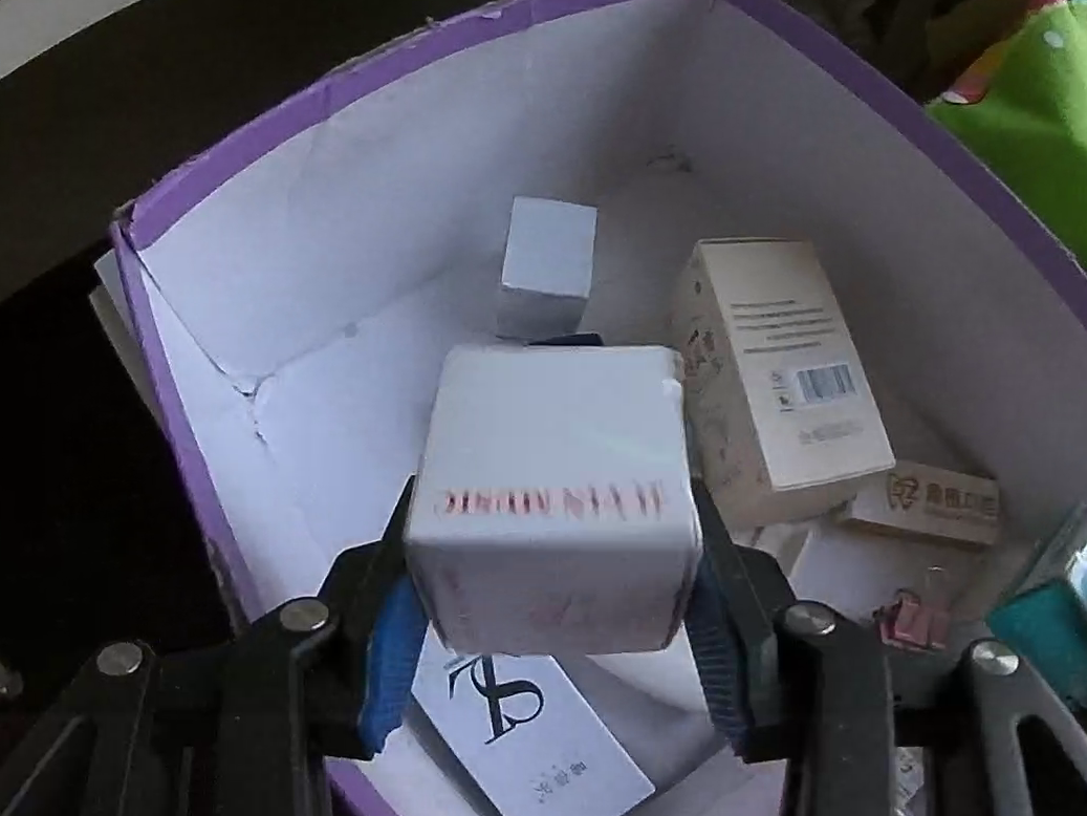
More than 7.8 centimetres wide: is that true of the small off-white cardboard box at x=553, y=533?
no
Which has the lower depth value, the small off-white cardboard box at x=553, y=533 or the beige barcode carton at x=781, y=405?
small off-white cardboard box
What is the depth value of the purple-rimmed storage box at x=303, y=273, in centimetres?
22.6
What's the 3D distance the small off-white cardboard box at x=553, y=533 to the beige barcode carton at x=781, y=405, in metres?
0.138
